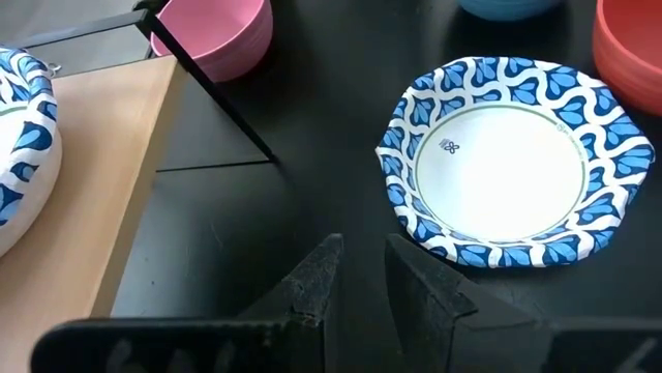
Query: can u tell if the pink bowl @ (221, 29) is left or right of gripper
Reply in plain English.
Result: I'm going with left.
Query: Distance and direction, both horizontal and vertical, from the gripper's aim to the red bowl @ (628, 22)? I need it in centimetres. Reply in plain English.
Result: Roughly 23 cm right and 9 cm up.
Query: remaining gripper advance to the pink bowl @ (221, 29)? I need it in centimetres. Reply in plain English.
Result: About 39 cm.
Query: At what distance from the camera does the red bowl @ (628, 22) appear? I need it in centimetres. Reply in plain English.
Result: Its depth is about 28 cm.
Query: If I want the jaws centered on the pink bowl @ (221, 29) vertically in the wrist view, how far up or down do I go? I need it in centimetres. Reply in plain English.
Result: 10 cm up in the tool frame.
